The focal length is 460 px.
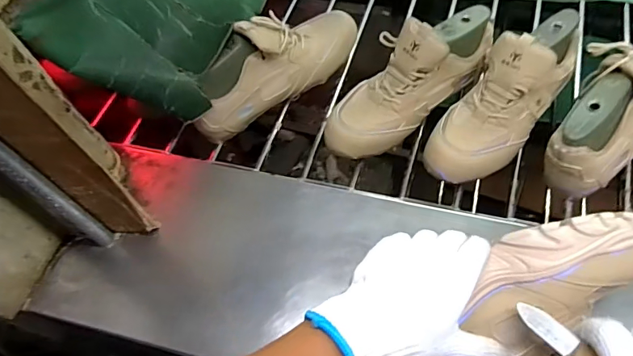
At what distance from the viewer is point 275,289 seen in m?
0.533

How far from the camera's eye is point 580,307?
1.289 ft

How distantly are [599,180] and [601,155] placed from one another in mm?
35

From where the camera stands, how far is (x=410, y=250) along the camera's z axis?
1.329 ft

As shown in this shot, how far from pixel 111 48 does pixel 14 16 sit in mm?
101

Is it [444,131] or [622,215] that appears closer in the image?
[622,215]

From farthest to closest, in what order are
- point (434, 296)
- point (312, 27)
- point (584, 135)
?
point (312, 27) > point (584, 135) > point (434, 296)

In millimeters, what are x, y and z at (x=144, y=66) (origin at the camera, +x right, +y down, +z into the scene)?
(-208, -136, 594)

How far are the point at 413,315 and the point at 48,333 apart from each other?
58.3 centimetres

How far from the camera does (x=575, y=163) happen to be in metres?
0.515

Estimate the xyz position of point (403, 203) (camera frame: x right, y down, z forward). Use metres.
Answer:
(0.110, 0.031, 0.569)

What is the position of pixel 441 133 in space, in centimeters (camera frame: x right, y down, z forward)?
(16.1, -5.7, 58.1)

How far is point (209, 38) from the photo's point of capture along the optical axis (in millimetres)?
666

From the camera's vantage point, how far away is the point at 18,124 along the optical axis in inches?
16.82

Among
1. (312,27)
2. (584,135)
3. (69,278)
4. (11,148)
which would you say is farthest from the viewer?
(312,27)

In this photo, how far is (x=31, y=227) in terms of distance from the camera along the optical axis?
1.808 feet

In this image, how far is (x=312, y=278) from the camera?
0.536 metres

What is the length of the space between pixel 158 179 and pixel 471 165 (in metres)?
0.410

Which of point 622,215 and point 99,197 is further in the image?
point 99,197

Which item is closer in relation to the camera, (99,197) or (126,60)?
(99,197)

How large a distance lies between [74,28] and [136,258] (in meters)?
0.273

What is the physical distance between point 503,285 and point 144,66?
19.01 inches

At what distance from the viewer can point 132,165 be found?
644mm
